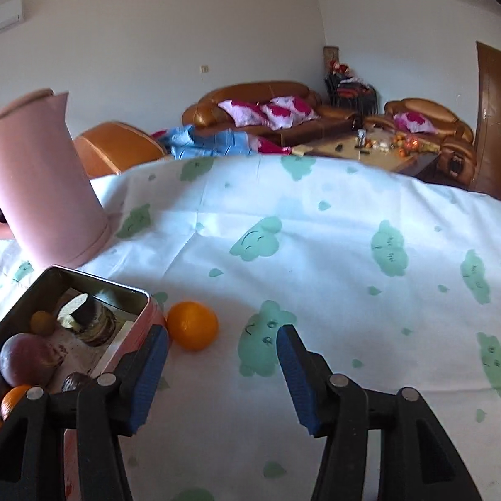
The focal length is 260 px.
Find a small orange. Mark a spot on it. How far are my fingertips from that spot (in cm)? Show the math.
Where the fingertips would meet: pixel (223, 334), depth ≈ 12.9 cm
Small orange: pixel (191, 322), depth ≈ 17.6 cm
Ahead = object depth - fingertip depth = 17.6 - 12.9 = 4.7 cm
Right of the fingertips ≈ -2.2 cm
Down from the fingertips ≈ 0.4 cm
Total distance = √(ahead² + right² + down²) = √(4.7² + (-2.2)² + 0.4²) = 5.2 cm
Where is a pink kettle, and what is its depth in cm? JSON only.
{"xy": [55, 215], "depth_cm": 25.7}
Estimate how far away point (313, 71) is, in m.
2.930
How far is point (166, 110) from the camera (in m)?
2.185
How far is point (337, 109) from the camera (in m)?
2.682
